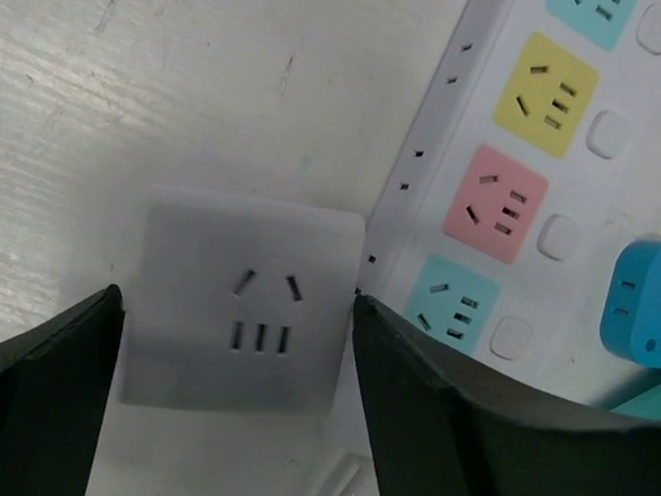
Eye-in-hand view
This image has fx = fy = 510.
Find the depth of the blue plug at (639, 325). Measure in centimeters. Roughly 22.4 centimeters
How far to the side of the end effector does the white cube socket adapter at (242, 285) lie in centimeters? Right: 0.2 centimeters
lateral offset of the blue plug at (639, 325) from the gripper fingers in centimeters? Right: 17.5 centimeters
